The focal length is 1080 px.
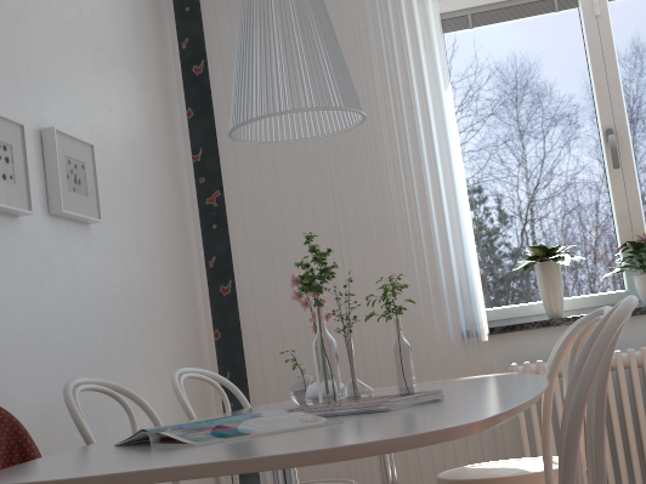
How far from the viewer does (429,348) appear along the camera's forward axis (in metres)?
4.43

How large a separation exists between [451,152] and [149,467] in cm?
333

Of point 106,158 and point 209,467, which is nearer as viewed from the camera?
point 209,467

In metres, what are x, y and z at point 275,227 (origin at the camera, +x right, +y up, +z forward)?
(-0.21, 0.06, 4.61)

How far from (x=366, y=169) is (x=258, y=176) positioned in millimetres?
478

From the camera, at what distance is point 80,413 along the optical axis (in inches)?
99.3

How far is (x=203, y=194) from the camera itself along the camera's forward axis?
4.78 m

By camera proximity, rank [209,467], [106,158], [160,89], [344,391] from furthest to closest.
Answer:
[160,89] > [106,158] > [344,391] > [209,467]

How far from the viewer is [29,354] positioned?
304 centimetres

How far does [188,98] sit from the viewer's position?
4.83 m

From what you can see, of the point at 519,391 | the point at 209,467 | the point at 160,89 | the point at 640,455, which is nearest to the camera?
the point at 209,467

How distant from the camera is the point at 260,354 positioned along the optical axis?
15.0 ft

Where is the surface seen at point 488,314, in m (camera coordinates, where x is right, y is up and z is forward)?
(0.72, -0.32, 4.69)

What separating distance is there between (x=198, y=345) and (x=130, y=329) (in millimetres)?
763

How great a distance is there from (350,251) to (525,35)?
4.14 feet

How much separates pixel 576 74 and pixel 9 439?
128 inches

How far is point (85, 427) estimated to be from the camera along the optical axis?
245 cm

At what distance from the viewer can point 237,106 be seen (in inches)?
87.0

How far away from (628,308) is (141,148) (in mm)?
2809

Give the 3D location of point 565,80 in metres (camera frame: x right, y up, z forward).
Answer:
(1.06, 0.71, 4.75)

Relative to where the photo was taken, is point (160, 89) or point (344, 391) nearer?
point (344, 391)

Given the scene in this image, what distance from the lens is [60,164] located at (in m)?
3.34

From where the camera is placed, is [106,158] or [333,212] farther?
[333,212]
